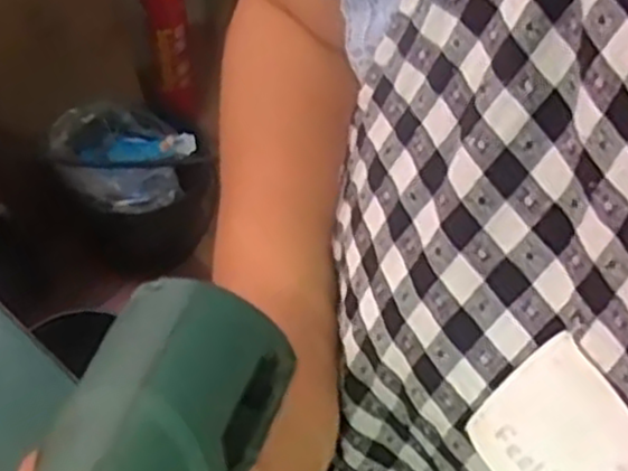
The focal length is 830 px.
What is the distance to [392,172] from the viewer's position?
24.2 centimetres

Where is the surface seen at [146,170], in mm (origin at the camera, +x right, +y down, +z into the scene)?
(-216, -84, 1053)

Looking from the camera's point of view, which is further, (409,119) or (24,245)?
(24,245)

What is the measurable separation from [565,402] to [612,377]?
0.48 inches

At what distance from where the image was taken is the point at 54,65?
1039 millimetres

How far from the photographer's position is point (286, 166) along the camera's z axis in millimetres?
320

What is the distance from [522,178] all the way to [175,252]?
36.83 inches

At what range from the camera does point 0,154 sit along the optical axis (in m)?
1.04

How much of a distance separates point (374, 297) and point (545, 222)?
0.05 meters

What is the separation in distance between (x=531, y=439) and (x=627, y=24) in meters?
0.10

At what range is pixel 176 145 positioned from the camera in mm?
1052

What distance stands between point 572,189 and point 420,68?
2.15 inches

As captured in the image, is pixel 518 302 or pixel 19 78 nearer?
pixel 518 302

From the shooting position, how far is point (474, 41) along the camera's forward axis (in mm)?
223

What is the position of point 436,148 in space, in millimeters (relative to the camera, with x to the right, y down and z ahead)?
(32, -24, 231)

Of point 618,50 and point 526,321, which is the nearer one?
point 618,50

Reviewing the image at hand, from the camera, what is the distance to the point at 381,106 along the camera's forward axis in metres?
0.25

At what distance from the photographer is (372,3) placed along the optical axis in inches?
10.31

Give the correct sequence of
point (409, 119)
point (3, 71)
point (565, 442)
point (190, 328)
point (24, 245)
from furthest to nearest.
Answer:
point (24, 245) > point (3, 71) > point (409, 119) > point (565, 442) > point (190, 328)

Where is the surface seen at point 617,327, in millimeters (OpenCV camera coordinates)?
(69, 21, 200)

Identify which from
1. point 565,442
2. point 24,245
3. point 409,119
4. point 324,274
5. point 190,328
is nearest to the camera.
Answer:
point 190,328

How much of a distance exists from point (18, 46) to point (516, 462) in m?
0.92

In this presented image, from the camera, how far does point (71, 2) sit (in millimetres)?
1003
